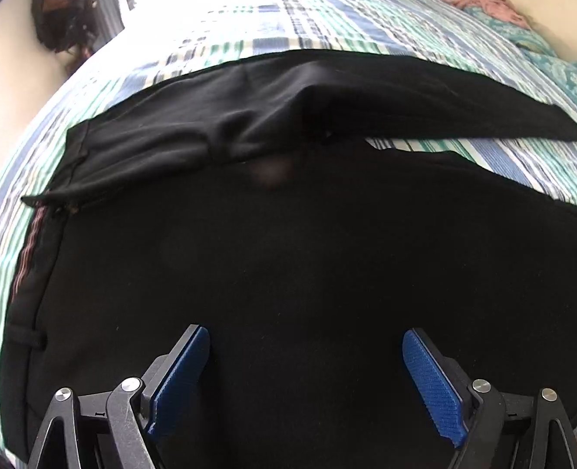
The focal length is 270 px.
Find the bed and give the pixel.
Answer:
(13, 212)

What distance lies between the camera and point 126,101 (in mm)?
251

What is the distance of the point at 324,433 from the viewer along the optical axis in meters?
0.09

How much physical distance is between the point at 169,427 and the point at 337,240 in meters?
0.11

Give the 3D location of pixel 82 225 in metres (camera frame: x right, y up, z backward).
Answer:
(-0.140, 0.009, -0.142)

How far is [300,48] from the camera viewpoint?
0.32 m

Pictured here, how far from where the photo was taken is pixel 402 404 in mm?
89

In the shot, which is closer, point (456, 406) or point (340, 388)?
point (456, 406)

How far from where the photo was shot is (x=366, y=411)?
0.09 meters

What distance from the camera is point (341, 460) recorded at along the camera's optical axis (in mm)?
78

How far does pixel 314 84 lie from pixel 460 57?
51.8 centimetres

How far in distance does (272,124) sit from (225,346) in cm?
12.8

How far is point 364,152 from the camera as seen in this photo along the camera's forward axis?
166 mm

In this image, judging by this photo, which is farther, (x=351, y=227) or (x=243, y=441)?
(x=351, y=227)

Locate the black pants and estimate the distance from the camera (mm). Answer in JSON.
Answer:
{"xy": [308, 247], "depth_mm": 126}

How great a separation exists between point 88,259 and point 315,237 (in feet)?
0.44

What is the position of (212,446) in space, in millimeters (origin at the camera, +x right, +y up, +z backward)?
(-34, -86, -82)

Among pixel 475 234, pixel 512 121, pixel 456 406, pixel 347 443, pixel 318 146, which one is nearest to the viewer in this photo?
pixel 456 406

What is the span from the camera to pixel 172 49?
14.19 inches
